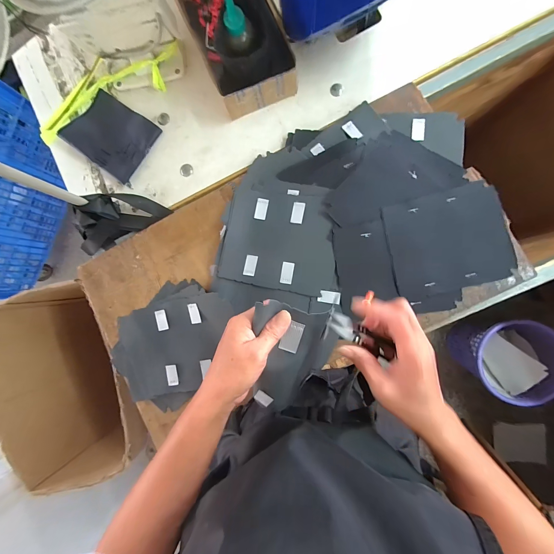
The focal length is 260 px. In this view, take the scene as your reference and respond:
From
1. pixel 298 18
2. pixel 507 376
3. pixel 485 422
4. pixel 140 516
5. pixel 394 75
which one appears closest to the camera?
pixel 140 516

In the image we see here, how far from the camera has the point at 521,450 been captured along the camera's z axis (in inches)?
44.91

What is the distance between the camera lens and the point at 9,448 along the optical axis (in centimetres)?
84.2

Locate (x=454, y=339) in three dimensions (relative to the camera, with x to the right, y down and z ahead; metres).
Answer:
(0.845, 0.297, 1.228)

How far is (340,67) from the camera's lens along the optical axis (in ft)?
1.612

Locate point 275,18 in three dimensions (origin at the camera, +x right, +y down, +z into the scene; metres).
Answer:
(-0.003, -0.436, 0.437)

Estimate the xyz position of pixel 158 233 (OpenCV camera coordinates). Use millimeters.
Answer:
(-229, -84, 497)

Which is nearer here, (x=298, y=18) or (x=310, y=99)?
(x=298, y=18)

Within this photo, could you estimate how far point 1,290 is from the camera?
132.5 cm

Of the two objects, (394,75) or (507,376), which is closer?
(394,75)

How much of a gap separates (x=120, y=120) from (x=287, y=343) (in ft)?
1.782

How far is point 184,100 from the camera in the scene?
51.8cm

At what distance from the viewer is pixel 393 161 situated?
17.39 inches

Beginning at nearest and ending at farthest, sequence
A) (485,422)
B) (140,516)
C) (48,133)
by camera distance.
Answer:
1. (140,516)
2. (48,133)
3. (485,422)

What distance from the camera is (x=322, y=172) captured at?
44.6 centimetres

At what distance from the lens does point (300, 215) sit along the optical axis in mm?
447

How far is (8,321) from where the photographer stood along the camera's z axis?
805mm

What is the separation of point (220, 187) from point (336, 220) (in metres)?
0.231

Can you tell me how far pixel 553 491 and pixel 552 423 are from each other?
0.285 metres

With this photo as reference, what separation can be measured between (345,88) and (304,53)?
0.104 metres

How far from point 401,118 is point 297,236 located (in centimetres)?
28.3

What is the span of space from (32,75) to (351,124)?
27.23 inches

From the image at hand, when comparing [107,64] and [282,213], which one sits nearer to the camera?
[282,213]
